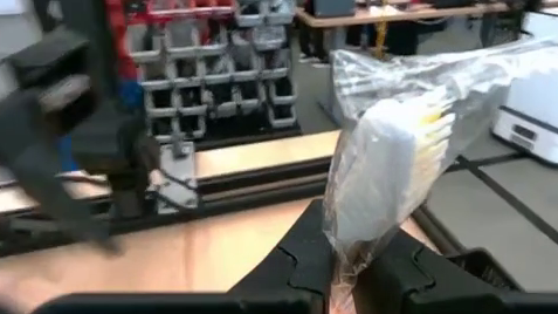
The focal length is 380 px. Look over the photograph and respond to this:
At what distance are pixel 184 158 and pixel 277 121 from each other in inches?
65.51

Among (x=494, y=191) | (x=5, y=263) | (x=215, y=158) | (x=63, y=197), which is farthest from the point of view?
(x=494, y=191)

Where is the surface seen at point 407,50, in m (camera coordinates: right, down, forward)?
(0.966, -0.795, 2.771)

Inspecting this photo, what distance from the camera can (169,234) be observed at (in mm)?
510

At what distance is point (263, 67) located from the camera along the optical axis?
2.11 meters

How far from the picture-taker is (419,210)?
1.649 feet

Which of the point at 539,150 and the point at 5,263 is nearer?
the point at 5,263

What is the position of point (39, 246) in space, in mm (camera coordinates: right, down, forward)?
(-304, 113, 495)

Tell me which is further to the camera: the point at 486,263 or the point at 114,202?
the point at 114,202

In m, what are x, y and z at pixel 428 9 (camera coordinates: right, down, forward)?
(0.868, -0.852, 2.124)

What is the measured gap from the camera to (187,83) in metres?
2.04

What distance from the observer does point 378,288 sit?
0.07 meters

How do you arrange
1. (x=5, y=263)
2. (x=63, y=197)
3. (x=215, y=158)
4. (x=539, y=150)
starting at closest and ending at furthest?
(x=63, y=197)
(x=5, y=263)
(x=215, y=158)
(x=539, y=150)

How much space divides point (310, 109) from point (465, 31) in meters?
2.24

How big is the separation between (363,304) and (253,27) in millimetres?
2040

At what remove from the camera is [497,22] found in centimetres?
239.6

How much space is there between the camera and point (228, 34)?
201.4 cm

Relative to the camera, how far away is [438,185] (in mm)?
1939

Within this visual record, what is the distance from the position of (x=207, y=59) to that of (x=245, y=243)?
1.70m

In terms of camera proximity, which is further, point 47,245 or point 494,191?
point 494,191

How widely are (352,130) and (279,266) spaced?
28 millimetres

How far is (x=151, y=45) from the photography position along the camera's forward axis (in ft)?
6.44

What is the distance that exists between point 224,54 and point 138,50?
437 mm
